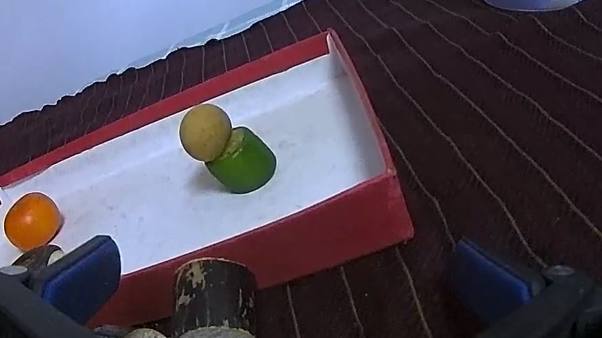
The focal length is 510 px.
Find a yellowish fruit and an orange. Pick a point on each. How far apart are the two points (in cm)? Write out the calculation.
Yellowish fruit: pixel (203, 129), depth ≈ 25.5 cm
Orange: pixel (34, 220), depth ≈ 31.3 cm
Offset across the image ≈ 14.7 cm
Depth offset = 31.3 - 25.5 = 5.8 cm
Distance = √(offset across the image² + depth offset²) = √(14.7² + 5.8²) = 15.8 cm
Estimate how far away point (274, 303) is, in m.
0.193
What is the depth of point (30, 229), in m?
0.311
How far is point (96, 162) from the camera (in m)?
0.379
